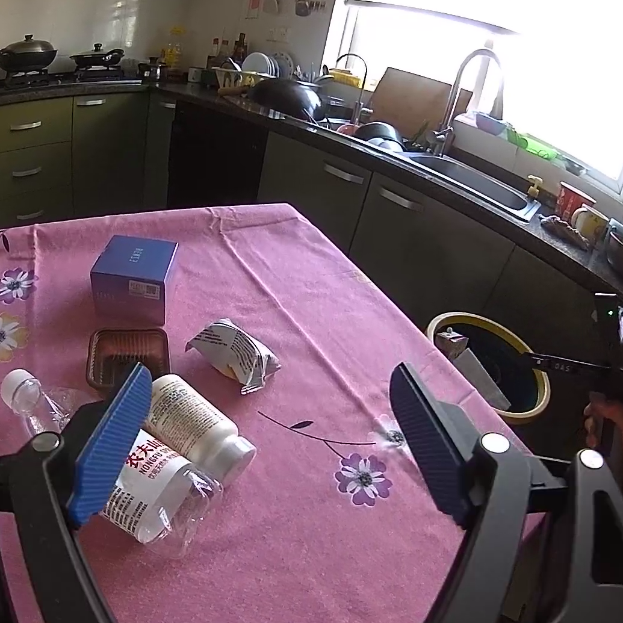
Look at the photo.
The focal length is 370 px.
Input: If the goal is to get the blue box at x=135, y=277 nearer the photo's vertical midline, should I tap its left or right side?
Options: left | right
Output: left
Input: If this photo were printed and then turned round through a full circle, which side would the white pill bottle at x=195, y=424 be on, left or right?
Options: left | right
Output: left
